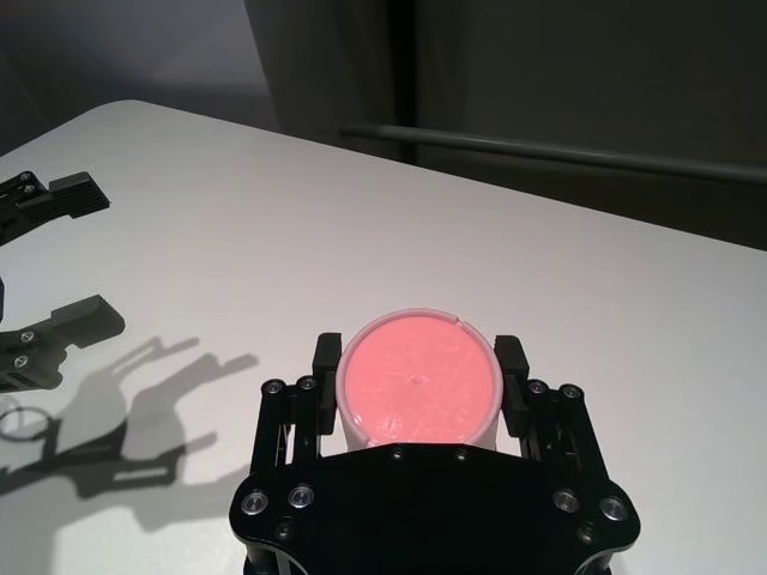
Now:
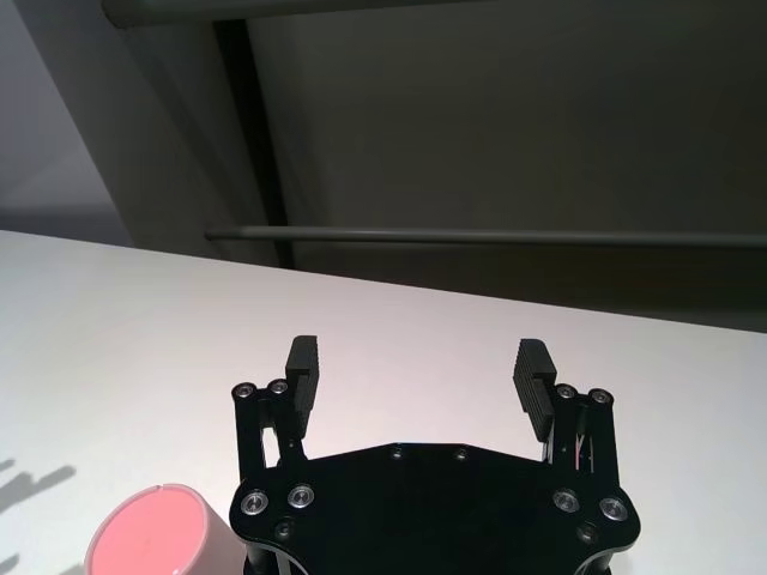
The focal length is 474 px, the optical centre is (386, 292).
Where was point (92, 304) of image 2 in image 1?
[255, 189]
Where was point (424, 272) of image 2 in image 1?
[559, 195]
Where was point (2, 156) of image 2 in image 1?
[163, 22]
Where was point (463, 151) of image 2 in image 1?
[642, 58]
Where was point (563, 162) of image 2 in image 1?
out of view
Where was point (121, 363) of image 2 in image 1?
[292, 254]
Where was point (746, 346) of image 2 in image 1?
out of view
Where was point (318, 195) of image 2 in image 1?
[457, 97]
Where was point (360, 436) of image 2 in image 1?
[560, 371]
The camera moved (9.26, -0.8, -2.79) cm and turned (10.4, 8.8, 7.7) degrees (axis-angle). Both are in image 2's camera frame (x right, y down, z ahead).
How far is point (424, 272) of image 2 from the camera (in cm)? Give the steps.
Same point in image 1: (559, 195)
Lens distortion: small
With the camera's turn undone = (559, 195) rotated by (-10.4, -8.8, -7.7) degrees = (470, 268)
Disparity in x = 470 - 424 = 46 px
Pixels from centre = 470 - 386 = 84 px
Depth = (focal length * move right - pixels from centre * move ahead) / disparity = (474 * 9.26 - 84 * (-2.79)) / 46 = (4389.24 - (-234.36)) / 46 = 4623.6 / 46 = 100.5 cm
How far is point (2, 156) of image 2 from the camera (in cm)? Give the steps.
Same point in image 1: (163, 22)
Lens distortion: small
With the camera's turn undone = (163, 22) rotated by (-10.4, -8.8, -7.7) degrees = (59, 144)
Disparity in x = 59 - 2 = 57 px
Pixels from centre = 59 - 386 = -327 px
Depth = (focal length * move right - pixels from centre * move ahead) / disparity = (474 * 9.26 - (-327) * (-2.79)) / 57 = (4389.24 - 912.33) / 57 = 3476.91 / 57 = 61.0 cm
